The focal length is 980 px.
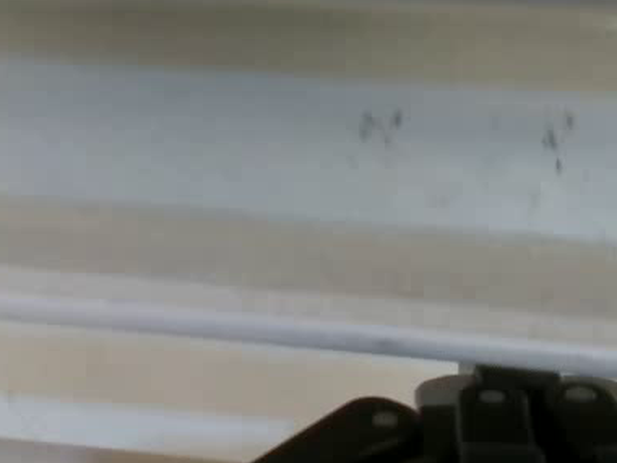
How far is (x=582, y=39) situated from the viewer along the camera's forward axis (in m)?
0.41

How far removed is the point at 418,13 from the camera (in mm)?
418

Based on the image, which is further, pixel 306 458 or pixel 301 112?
pixel 301 112

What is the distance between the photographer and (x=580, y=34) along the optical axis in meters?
0.41

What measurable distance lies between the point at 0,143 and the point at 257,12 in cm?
12.5

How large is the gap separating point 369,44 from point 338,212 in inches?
2.96

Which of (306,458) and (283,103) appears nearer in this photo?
(306,458)

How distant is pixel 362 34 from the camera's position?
1.382 feet

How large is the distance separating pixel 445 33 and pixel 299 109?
0.232 ft

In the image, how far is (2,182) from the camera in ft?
1.39

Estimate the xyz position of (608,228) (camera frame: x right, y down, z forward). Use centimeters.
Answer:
(12.1, -0.1, 39.5)

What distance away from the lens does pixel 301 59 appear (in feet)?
1.38

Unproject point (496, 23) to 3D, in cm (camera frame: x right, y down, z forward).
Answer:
(7.9, -8.8, 41.3)

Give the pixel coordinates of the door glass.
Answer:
[288, 145]

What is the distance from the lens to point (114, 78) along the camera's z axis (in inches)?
16.78

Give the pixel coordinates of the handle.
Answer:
(207, 309)

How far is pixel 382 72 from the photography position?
1.374 ft

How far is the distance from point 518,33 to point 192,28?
140 millimetres
